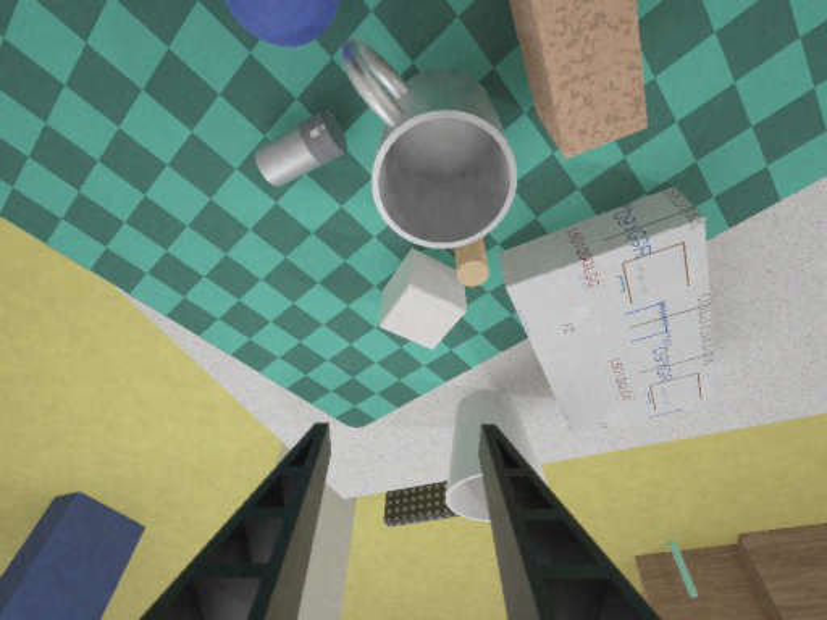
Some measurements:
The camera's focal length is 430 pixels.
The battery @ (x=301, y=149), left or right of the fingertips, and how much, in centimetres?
6 centimetres to the left.
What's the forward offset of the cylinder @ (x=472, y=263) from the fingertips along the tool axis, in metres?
Roughly 0.13 metres.
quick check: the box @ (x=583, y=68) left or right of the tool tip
Right.
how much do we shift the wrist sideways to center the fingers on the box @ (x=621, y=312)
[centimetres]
15 centimetres to the right.
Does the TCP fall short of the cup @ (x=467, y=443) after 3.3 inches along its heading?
Yes.
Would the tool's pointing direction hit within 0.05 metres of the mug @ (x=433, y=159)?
No.
